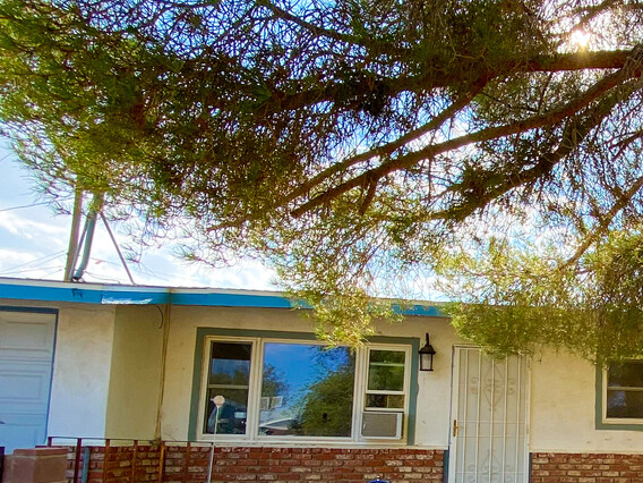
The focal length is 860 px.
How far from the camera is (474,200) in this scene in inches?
222

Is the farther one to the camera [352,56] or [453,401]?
[453,401]

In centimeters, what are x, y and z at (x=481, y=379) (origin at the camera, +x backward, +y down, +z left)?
(-1139, 185, -215)

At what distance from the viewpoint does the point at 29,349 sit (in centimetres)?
1041

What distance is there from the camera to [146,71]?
4240 millimetres

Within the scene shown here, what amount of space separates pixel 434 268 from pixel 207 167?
2.66 m

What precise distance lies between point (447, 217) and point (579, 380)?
645 cm

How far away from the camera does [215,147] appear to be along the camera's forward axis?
4496 mm

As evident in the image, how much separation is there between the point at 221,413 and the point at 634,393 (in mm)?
5559

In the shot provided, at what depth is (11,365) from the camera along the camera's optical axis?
1039 cm

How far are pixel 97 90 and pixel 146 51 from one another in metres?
0.31

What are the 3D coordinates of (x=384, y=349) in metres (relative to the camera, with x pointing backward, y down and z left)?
(-11.45, 1.44, -0.84)

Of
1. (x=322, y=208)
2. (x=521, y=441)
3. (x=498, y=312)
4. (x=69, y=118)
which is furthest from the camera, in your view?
(x=521, y=441)

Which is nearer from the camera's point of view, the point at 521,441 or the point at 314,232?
the point at 314,232

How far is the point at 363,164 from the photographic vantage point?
5.43 metres

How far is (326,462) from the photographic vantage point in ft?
36.3

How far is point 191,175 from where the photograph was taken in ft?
15.1

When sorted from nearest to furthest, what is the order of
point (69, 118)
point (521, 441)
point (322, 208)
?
point (69, 118), point (322, 208), point (521, 441)

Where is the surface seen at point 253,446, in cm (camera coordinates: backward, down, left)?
(-1114, 261, 86)

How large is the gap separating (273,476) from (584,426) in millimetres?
4162

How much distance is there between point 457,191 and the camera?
18.6ft

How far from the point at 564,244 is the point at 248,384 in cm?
566

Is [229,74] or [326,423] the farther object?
[326,423]
